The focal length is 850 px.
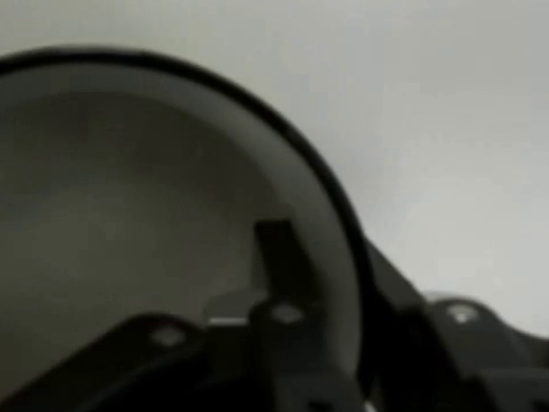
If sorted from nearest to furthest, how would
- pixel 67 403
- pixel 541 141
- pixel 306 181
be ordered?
pixel 67 403, pixel 306 181, pixel 541 141

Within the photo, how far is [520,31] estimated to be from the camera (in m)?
0.217

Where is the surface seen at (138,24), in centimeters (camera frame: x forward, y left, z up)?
(20.2, 3.3, 4.4)

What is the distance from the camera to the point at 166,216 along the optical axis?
0.198 meters

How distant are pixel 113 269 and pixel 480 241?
9.5 cm

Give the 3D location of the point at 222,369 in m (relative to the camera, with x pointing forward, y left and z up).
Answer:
(0.124, 0.008, -0.024)

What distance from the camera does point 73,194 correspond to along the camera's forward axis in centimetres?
19.3

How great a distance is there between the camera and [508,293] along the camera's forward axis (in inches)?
9.08

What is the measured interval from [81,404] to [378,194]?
0.427ft

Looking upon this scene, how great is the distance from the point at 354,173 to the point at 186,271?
0.050m

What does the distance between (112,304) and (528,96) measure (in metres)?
0.116

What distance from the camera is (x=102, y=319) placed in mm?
202

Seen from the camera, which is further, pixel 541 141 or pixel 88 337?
pixel 541 141

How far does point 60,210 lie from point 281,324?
86mm

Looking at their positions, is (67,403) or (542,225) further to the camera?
(542,225)

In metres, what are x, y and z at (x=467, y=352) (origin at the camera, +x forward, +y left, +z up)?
(0.121, -0.026, -0.020)

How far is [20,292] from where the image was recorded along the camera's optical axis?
0.636 ft

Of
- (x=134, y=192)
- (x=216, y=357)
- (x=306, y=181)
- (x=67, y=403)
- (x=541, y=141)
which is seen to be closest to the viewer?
(x=67, y=403)

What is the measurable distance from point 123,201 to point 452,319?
91mm

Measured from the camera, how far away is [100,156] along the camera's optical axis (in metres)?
0.193

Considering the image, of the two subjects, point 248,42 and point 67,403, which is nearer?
point 67,403

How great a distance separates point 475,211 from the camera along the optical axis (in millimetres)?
225

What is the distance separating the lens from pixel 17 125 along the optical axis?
0.612ft
